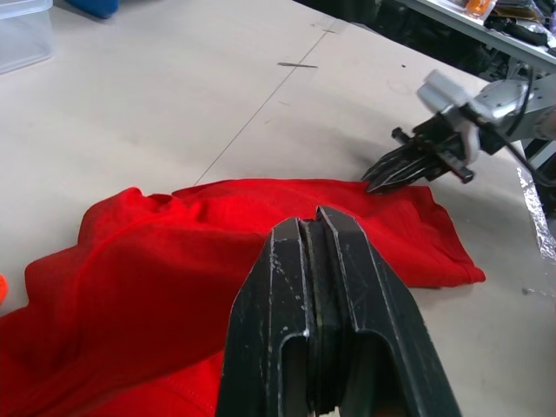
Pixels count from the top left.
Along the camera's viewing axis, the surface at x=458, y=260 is 32 centimeters out.
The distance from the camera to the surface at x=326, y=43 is 63 centimeters.
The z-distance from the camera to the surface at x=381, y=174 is 36 centimeters.
